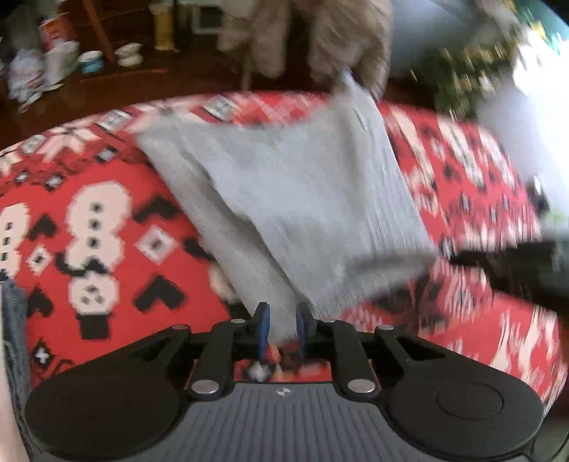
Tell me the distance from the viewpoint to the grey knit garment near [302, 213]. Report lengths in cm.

21.2 cm.

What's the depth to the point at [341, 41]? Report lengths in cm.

59.0 cm.

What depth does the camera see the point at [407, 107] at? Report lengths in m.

1.133 m.

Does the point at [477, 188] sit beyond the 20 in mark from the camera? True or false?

False.

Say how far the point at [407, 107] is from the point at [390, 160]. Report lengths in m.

1.207 m.

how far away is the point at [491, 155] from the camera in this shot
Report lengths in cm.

35.8 cm.

